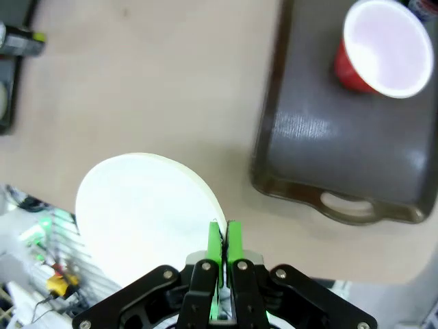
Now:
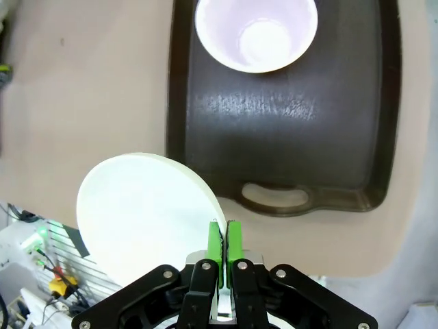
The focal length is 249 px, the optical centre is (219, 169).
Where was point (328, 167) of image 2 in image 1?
[390, 183]
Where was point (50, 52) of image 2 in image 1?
[106, 22]
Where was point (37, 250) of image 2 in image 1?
[38, 244]
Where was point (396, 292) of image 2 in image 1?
[382, 309]
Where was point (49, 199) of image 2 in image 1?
[76, 189]
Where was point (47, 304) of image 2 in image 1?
[39, 302]
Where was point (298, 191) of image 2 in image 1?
[366, 203]
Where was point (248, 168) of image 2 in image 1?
[326, 177]
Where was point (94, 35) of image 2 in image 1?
[171, 14]
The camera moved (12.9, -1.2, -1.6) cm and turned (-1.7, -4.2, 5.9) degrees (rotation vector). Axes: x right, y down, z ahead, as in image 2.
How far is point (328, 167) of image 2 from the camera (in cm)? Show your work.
In image 1: (390, 183)
Lens distortion: too large to triangulate
Depth by eye: about 29.5 cm
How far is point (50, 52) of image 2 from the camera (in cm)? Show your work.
In image 1: (106, 22)
Lens distortion: too large to triangulate
Depth by eye: about 34.5 cm
